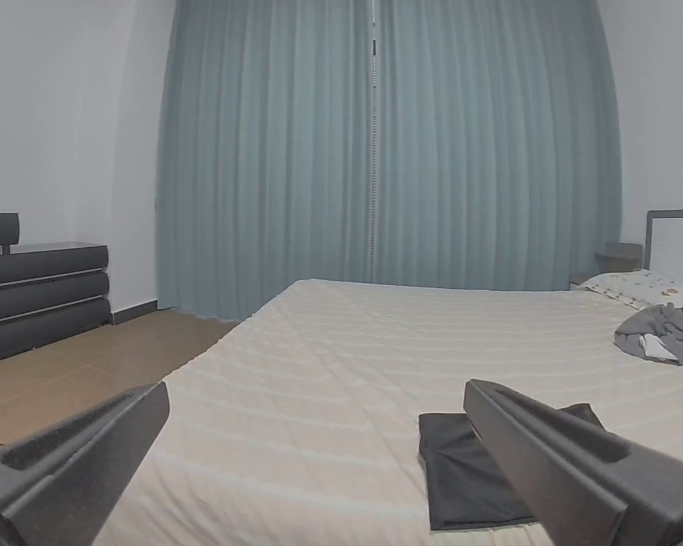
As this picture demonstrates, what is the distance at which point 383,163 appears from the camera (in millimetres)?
1937

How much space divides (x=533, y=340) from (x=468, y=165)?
1.30 meters

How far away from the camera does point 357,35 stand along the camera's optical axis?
5.934 ft

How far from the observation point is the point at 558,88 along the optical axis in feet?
5.52

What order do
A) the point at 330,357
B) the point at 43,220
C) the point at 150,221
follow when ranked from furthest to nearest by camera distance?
the point at 150,221
the point at 43,220
the point at 330,357

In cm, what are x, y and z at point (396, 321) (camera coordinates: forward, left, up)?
(110.3, -18.7, -16.7)

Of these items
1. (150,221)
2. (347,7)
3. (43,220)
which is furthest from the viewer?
(150,221)

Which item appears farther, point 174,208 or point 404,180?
point 174,208

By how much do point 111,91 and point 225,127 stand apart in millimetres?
856

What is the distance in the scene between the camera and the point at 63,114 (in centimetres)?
155.7

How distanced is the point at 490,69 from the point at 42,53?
2959 millimetres

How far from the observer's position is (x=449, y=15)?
170.4 cm

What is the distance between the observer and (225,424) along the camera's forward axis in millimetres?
479

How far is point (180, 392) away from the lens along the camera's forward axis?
1.766 feet

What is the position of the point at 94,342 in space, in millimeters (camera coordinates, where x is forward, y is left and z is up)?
(1599, 1447, -457)

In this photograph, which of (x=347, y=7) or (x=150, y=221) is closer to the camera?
(x=347, y=7)

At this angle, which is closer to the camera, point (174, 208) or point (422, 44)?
point (422, 44)

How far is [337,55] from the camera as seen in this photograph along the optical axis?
185.3cm

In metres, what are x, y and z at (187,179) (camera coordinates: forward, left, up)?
(2.139, 1.135, 0.671)

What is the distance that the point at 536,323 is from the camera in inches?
42.19

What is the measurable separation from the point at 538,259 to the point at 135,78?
3005 millimetres

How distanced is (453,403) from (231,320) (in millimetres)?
1947

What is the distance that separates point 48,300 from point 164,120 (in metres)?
1.55
